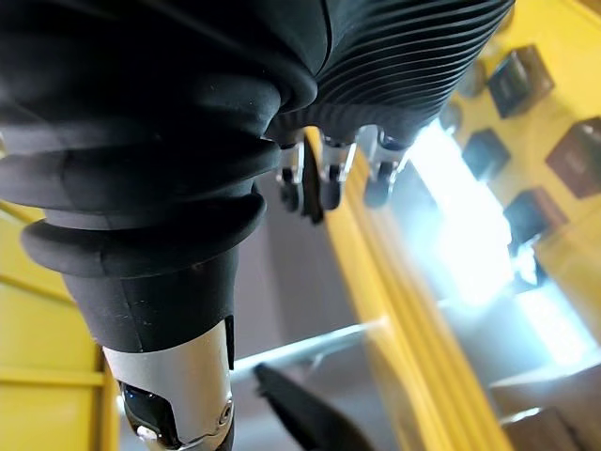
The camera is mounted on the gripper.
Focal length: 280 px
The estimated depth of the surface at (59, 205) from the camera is 5 cm.
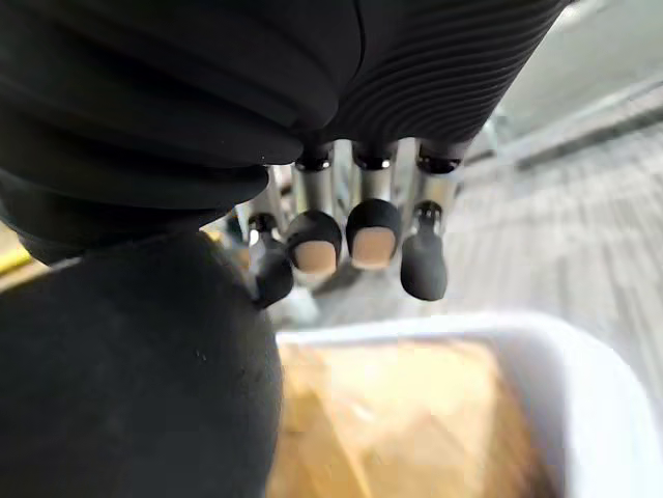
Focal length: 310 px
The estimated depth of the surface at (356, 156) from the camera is 12 cm.
